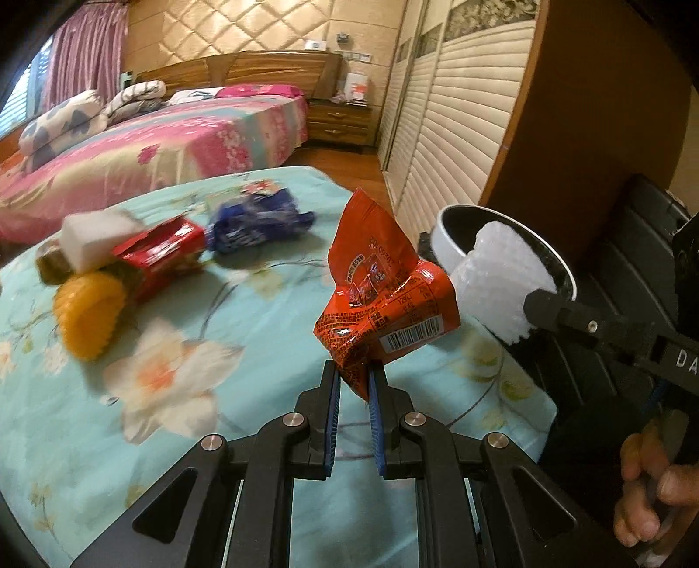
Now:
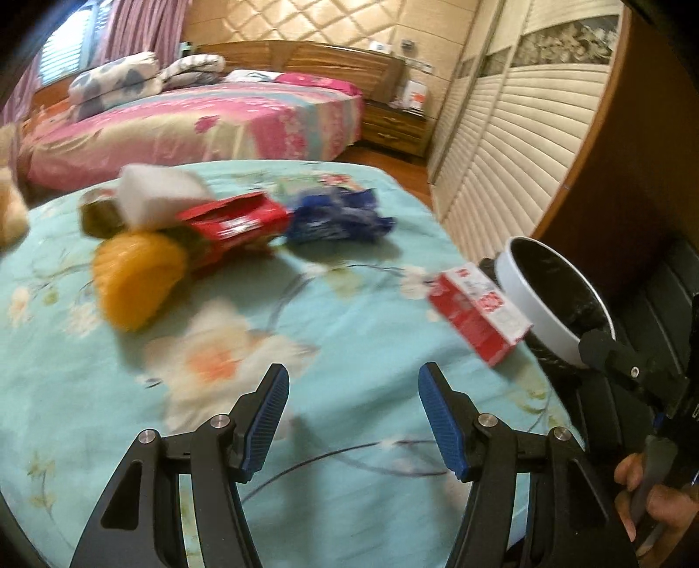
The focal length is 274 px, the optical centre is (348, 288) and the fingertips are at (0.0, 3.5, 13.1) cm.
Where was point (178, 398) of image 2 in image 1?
[131, 410]
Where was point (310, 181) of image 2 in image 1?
[233, 193]
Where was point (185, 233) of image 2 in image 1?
[122, 267]
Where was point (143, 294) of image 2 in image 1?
[95, 327]
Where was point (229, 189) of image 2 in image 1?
[163, 216]
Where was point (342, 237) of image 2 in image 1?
[262, 241]
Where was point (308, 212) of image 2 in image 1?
[226, 223]
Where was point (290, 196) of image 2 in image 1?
[212, 212]
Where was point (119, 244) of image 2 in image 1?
[69, 287]
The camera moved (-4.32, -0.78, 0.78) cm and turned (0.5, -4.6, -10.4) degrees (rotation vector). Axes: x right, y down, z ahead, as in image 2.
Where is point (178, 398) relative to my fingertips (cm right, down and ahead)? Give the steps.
Same point in image 1: (131, 410)
Lens distortion: too large to triangulate
Depth ≈ 11.9 cm
Right of the camera ≈ -9.3 cm
Down from the camera ≈ 6.0 cm
From the fingertips = (right, down, depth) − fingertips = (-9.3, 6.0, 11.9) − (0.0, 3.5, 13.1) = (-9.3, 2.5, -1.2) cm
Would closing now pinch that exact spot? no
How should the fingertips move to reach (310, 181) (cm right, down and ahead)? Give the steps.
Same point in image 1: (233, 193)
Lens distortion: too large to triangulate
Depth ≈ 27.8 cm
Right of the camera ≈ -4.0 cm
Down from the camera ≈ -11.6 cm
From the fingertips = (right, down, depth) − fingertips = (-4.0, -11.6, 27.8) − (0.0, 3.5, 13.1) = (-4.0, -15.1, 14.7) cm
Would closing now pinch that exact spot? no
